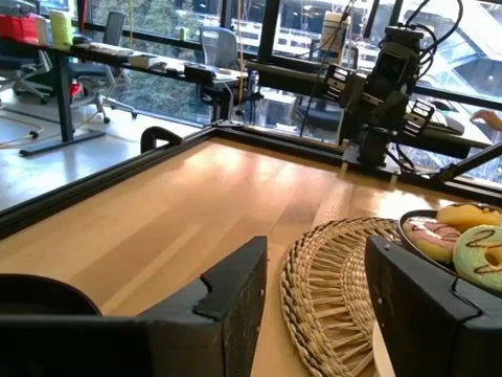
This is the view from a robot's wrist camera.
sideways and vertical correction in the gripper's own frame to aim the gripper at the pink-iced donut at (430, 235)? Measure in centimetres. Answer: It's 16.7 centimetres right and 14.0 centimetres down.
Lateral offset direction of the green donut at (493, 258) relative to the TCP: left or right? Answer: Right, I think.
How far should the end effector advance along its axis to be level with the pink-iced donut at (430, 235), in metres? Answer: About 0.284 metres along the axis.
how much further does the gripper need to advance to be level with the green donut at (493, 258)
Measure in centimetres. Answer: Roughly 23.8 centimetres.
